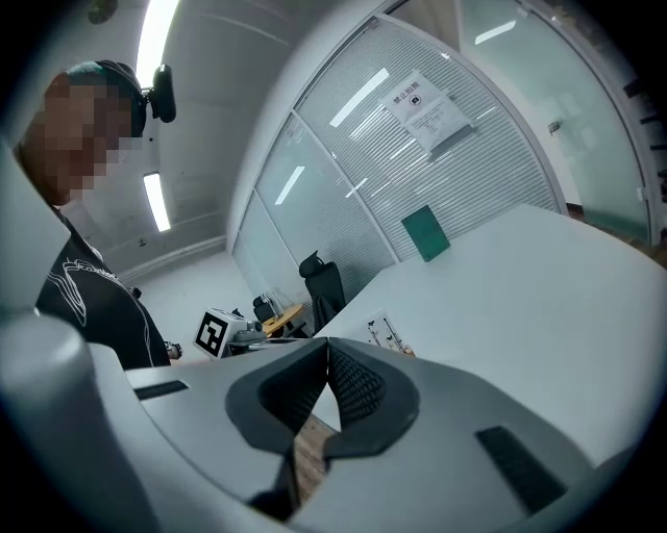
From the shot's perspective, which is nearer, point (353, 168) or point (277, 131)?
point (353, 168)

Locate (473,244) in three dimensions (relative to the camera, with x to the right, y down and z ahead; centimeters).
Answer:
(63.4, -8.8, 56.6)

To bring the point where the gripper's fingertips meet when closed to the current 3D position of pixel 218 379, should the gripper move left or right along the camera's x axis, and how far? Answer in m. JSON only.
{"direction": "left", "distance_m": 0.046}

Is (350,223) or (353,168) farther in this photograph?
(350,223)

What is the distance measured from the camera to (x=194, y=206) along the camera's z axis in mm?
2821

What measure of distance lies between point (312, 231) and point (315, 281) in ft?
1.71

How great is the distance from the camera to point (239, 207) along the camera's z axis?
2.44 metres

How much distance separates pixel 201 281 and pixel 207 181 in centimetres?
225.8

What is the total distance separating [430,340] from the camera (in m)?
0.30

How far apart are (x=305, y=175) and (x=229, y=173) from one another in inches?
78.54

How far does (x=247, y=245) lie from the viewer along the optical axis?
2774mm

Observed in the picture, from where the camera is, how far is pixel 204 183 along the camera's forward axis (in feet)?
8.33

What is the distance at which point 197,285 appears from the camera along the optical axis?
3007 millimetres

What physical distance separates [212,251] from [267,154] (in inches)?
123.48

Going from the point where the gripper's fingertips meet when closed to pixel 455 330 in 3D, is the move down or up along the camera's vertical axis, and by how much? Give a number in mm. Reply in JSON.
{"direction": "down", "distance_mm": 92}

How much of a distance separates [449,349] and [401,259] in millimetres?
923

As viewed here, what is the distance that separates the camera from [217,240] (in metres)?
3.23

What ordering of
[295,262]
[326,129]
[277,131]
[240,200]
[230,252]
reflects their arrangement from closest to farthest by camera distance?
[326,129] → [277,131] → [295,262] → [240,200] → [230,252]

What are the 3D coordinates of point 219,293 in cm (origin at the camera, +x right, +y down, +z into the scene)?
(-267.6, 69.8, 323.7)

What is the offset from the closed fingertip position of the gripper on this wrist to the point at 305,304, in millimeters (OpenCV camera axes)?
(-369, 526, 2068)

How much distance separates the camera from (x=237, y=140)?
73.74 inches

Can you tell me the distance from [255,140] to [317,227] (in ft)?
4.93

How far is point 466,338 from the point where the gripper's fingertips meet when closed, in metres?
0.32

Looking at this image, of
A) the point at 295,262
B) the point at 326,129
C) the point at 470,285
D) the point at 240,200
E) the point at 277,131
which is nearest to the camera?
the point at 470,285

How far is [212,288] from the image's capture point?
3174 mm

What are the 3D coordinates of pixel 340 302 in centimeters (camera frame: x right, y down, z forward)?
(6.2, 31.0, 123.6)

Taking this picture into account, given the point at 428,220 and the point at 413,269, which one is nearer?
the point at 428,220
